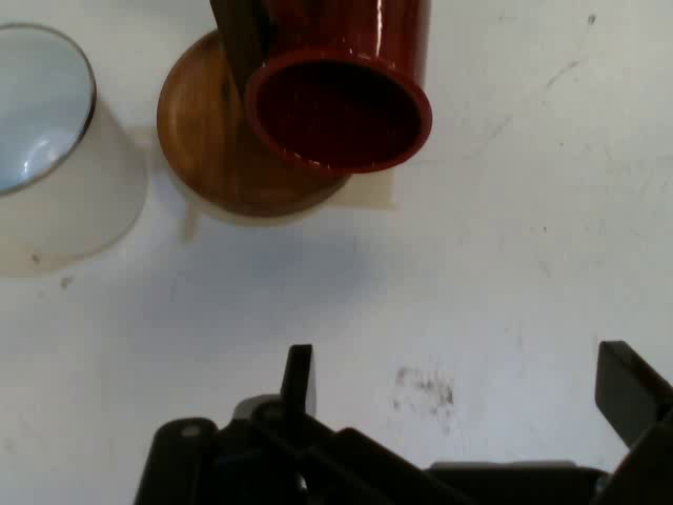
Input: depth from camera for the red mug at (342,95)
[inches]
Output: 15.0
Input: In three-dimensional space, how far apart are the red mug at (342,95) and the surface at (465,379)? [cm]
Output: 18.3
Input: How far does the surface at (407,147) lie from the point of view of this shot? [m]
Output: 0.351
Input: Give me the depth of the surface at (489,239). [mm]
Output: 401
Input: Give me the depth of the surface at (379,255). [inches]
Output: 15.9
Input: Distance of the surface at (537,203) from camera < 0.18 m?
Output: no
